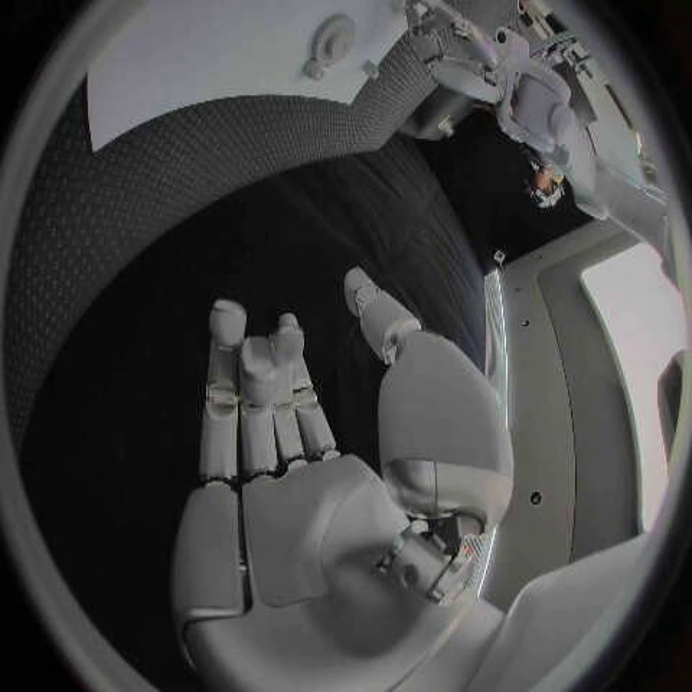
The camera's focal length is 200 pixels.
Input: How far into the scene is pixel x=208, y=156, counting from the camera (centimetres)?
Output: It's roughly 15.8 cm from the lens.
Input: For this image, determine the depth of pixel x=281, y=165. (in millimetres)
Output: Roughly 303 mm.
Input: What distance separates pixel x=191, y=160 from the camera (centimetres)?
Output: Around 14.2 cm.
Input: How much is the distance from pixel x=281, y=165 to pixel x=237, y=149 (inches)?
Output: ~5.4 in
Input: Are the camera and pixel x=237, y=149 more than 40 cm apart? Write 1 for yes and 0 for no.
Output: 0
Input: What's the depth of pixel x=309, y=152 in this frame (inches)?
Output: 13.2 in.
